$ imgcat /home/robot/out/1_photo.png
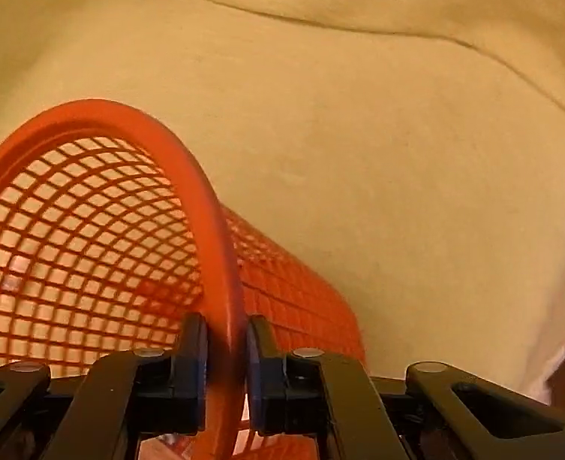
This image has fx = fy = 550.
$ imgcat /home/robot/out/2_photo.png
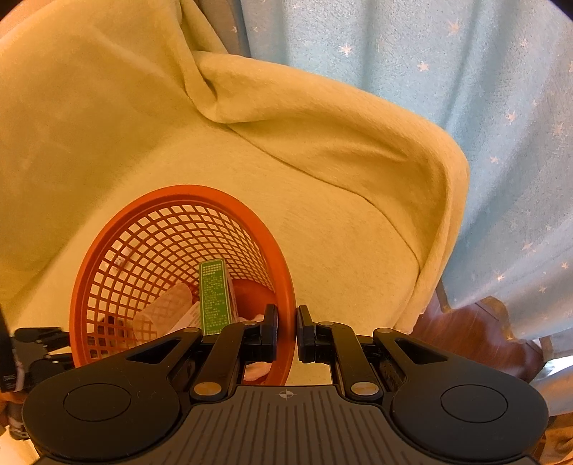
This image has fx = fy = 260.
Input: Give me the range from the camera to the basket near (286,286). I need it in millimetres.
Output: 125 mm
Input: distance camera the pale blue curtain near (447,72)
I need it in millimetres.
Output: 261 mm
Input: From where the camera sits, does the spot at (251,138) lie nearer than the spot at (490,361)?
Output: yes
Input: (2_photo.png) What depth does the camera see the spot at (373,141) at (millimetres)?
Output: 295 mm
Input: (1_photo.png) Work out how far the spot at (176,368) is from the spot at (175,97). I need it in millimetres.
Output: 368 mm
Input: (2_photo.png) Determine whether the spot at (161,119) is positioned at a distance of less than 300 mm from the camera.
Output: no
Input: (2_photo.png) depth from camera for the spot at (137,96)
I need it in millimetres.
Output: 356 mm
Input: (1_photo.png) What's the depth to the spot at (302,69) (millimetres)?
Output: 406 mm
